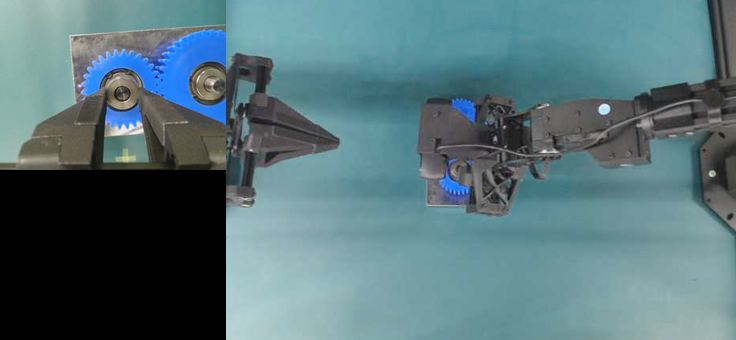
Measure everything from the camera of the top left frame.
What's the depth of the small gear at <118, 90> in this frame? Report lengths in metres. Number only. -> 0.170
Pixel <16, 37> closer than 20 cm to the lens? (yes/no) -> No
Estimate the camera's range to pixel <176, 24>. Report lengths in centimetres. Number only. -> 23.7
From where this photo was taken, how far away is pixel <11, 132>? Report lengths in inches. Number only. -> 9.8
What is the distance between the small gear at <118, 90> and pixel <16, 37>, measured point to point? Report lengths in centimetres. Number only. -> 13.4
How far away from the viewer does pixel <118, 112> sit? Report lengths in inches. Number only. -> 7.1
